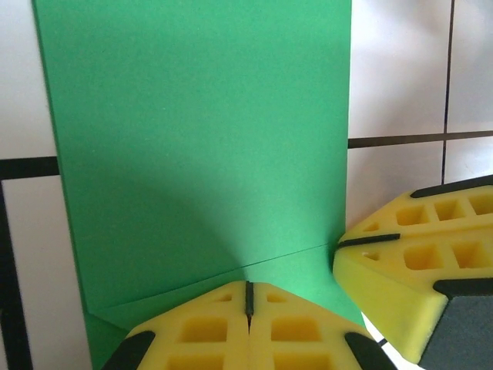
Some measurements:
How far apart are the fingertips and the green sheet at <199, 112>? 5.7 centimeters
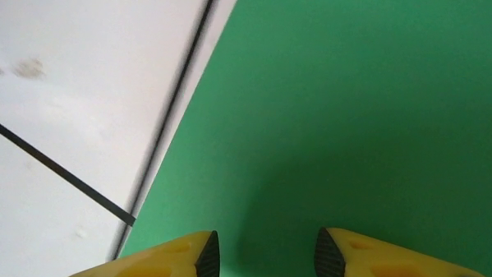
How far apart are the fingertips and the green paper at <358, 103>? 4.7 centimeters
